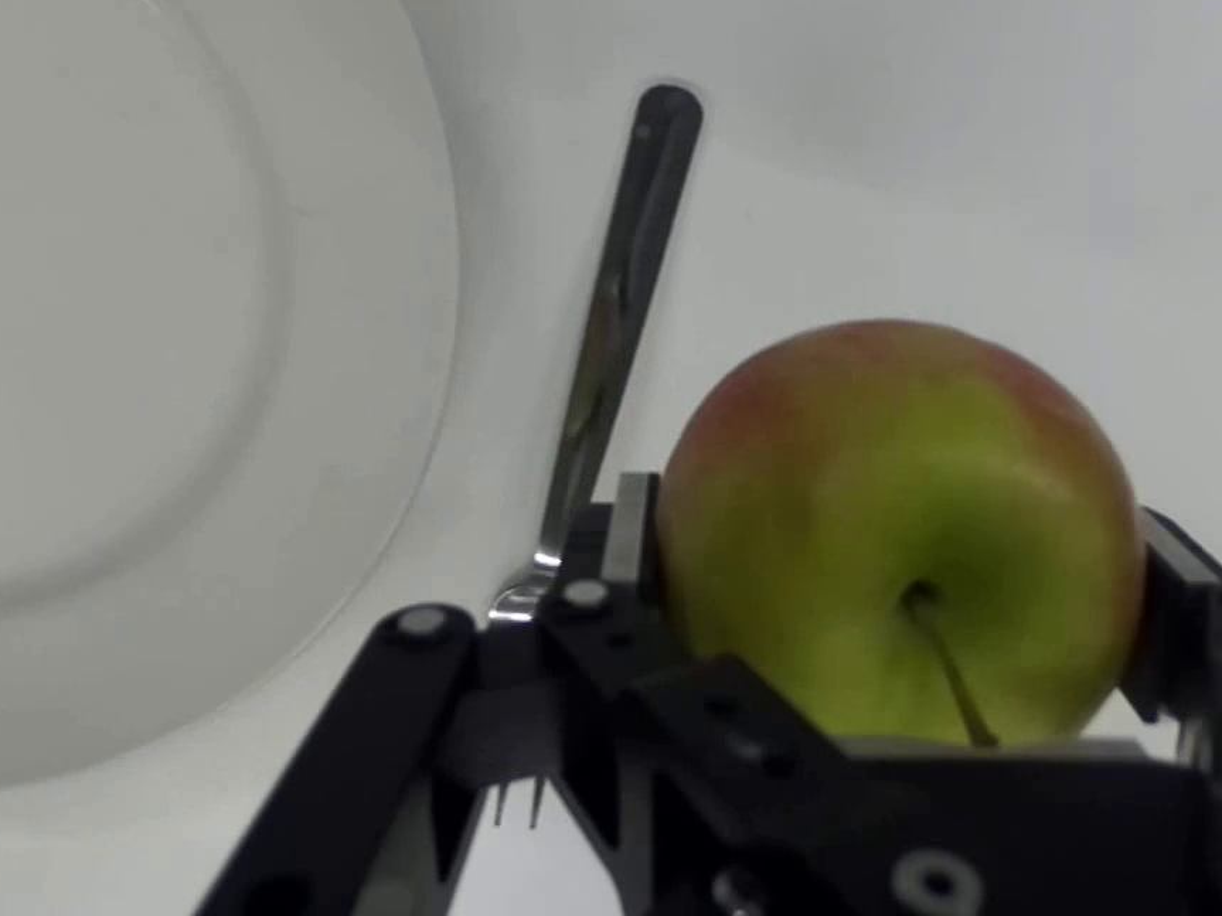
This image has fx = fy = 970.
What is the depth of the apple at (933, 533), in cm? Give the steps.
True span ≈ 6.7 cm
Opposite edges: (659, 513), (1143, 549)
Span in pixels = √((1143 − 659)² + (549 − 513)²) = 485 px
Distance from the camera = focal length × true span ÷ span in pixels = 970 × 6.7 ÷ 485 = 13.4 cm
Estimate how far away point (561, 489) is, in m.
0.246
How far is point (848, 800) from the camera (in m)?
0.079
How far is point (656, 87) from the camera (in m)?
0.230
